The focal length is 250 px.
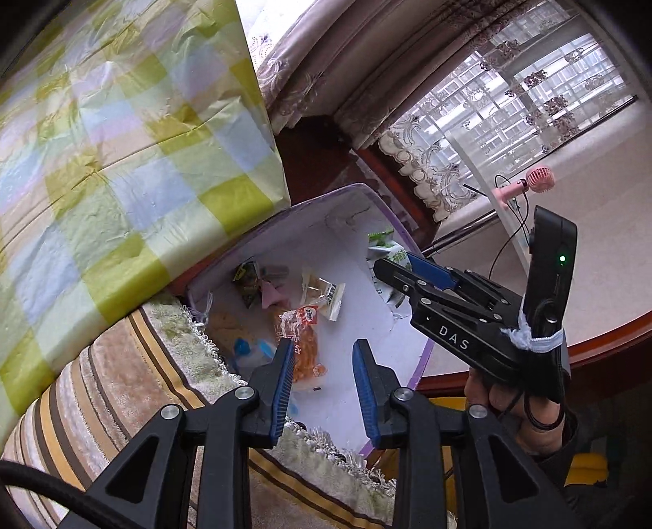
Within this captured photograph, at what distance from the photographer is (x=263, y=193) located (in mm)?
217

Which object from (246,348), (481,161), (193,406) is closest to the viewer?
(193,406)

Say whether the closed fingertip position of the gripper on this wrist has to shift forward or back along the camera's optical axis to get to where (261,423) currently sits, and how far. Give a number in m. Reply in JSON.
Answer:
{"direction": "back", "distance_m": 0.064}

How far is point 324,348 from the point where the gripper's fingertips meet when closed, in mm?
228

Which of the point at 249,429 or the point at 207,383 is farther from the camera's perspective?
the point at 207,383

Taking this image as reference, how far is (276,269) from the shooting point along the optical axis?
35.1 cm

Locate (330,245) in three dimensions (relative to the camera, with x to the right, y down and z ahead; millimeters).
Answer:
(16, -63, 434)

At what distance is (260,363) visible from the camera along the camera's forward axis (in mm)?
293

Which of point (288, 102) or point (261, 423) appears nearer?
point (261, 423)

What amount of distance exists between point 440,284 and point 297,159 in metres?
1.262

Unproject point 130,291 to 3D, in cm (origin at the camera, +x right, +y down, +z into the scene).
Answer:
(-12.6, 0.7, 13.1)

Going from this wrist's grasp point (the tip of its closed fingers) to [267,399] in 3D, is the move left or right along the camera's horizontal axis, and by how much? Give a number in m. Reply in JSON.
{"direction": "left", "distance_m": 0.018}

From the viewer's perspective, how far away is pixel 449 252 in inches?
39.00

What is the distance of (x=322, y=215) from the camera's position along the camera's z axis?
397 millimetres

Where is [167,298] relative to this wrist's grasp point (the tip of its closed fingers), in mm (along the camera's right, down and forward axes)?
(-112, -22, 28)

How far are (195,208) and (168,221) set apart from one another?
25mm

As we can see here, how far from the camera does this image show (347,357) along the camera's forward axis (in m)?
0.371

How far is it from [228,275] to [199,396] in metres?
0.195

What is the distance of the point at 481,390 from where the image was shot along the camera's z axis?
0.451 ft

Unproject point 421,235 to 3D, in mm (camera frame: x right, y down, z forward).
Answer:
(720, -330, 1691)

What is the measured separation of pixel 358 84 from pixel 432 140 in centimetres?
57.7

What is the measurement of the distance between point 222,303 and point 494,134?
176.6 centimetres

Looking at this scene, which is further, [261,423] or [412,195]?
[412,195]

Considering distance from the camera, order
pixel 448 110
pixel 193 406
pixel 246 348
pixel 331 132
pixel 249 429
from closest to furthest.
1. pixel 249 429
2. pixel 193 406
3. pixel 246 348
4. pixel 448 110
5. pixel 331 132

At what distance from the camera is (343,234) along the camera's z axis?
441 mm

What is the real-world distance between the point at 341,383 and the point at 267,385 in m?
0.294

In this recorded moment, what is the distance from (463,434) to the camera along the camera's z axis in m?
0.059
